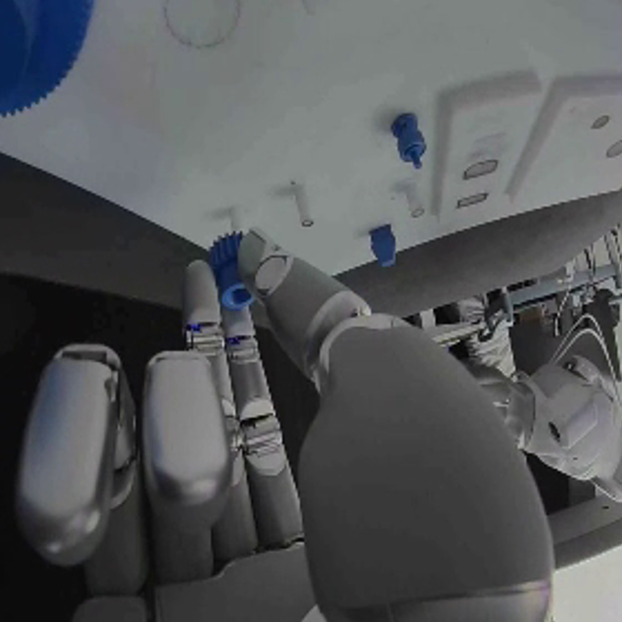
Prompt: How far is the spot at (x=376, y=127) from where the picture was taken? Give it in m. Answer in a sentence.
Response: The range from the camera to the spot at (x=376, y=127) is 0.143 m.

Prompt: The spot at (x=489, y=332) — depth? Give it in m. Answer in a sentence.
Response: As far as I can tell, the spot at (x=489, y=332) is 1.359 m from the camera.

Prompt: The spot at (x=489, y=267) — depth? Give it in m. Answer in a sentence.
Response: Looking through the camera, the spot at (x=489, y=267) is about 0.435 m away.

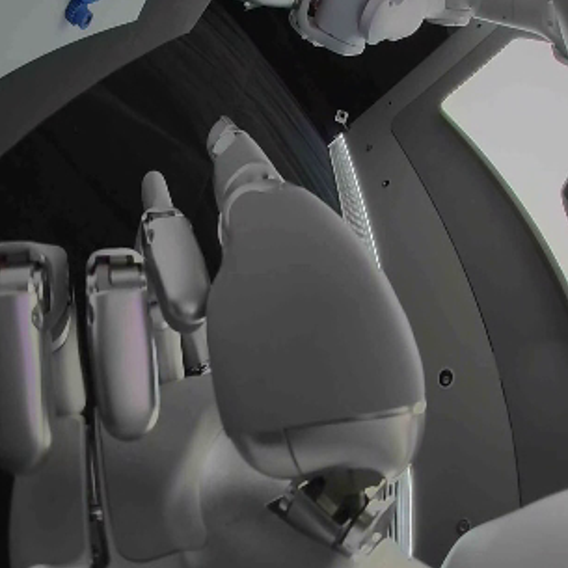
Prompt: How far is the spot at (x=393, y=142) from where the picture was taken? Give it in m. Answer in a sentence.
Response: The range from the camera to the spot at (x=393, y=142) is 2.402 m.

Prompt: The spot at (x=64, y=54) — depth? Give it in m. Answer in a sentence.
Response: As far as I can tell, the spot at (x=64, y=54) is 0.151 m from the camera.

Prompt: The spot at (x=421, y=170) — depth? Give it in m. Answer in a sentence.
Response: Looking through the camera, the spot at (x=421, y=170) is about 1.999 m away.

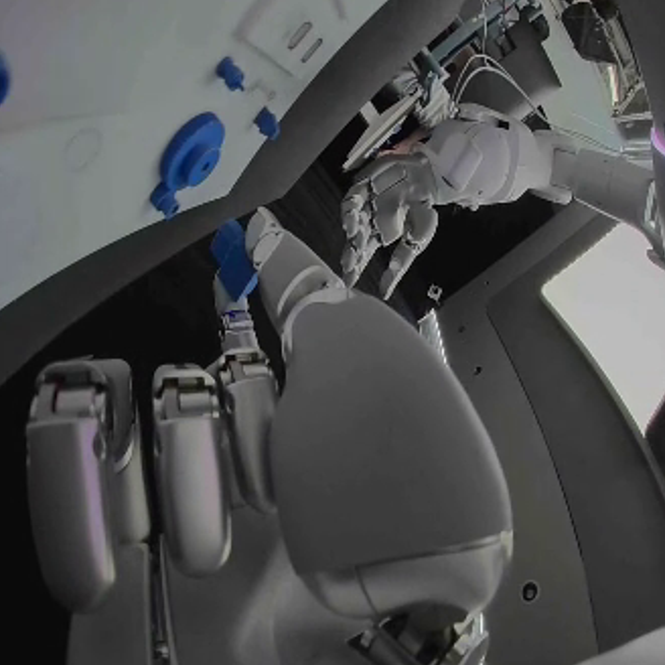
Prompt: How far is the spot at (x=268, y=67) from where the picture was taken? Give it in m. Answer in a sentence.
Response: The range from the camera to the spot at (x=268, y=67) is 0.184 m.

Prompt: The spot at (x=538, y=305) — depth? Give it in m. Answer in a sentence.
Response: As far as I can tell, the spot at (x=538, y=305) is 2.060 m from the camera.

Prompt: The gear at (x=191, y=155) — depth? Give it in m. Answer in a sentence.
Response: Looking through the camera, the gear at (x=191, y=155) is about 0.171 m away.

